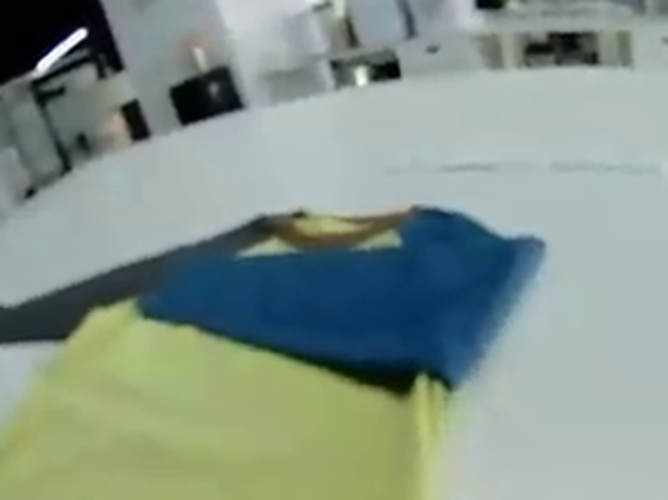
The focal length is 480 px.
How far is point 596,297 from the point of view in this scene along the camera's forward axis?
0.251 m

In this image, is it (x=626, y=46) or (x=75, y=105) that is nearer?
(x=626, y=46)

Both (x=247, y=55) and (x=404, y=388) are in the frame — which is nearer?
(x=404, y=388)

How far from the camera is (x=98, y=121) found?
510.6 centimetres

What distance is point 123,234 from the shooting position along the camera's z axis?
2.097ft

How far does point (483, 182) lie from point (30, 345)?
19.38 inches

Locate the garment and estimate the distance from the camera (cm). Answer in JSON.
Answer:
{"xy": [261, 480], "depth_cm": 20.1}

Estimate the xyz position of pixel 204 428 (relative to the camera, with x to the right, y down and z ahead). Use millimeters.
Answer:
(-72, 97, 242)

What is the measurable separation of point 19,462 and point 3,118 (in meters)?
6.228

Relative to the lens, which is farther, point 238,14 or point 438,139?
point 238,14

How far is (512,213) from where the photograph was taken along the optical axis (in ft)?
1.215

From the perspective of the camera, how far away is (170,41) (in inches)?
108.97

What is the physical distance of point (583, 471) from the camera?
160mm

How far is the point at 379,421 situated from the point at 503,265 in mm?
142

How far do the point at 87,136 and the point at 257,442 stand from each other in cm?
610.9

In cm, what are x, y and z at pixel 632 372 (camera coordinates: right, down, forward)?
(14.7, 5.6, 19.4)

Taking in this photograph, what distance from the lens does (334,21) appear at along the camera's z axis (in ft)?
8.280

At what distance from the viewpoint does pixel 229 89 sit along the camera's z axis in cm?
271.8
